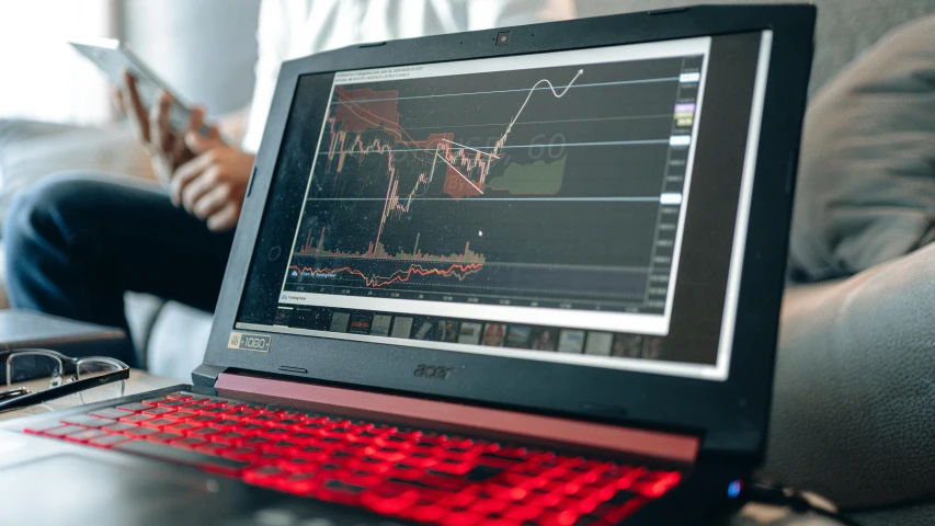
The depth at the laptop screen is 0.643 m.
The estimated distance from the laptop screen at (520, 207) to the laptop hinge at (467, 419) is 0.137 m.
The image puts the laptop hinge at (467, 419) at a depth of 0.613 m.
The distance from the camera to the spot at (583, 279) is 0.607 m.
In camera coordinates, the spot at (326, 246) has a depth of 0.704 m.
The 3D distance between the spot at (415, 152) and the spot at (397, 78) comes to 0.067 m.
